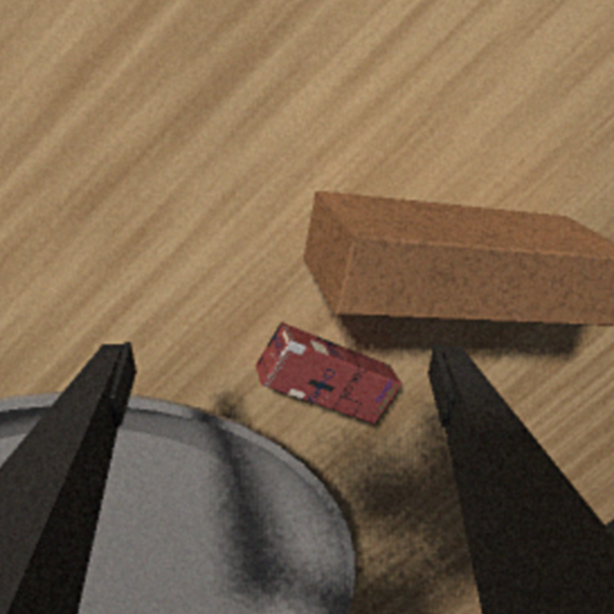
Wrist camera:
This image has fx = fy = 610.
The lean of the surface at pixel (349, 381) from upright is 89 deg.
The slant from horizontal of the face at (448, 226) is 90 deg.
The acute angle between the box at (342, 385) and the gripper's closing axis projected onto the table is 29 deg.
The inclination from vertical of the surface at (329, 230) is 0 deg.
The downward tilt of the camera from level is 59 deg.
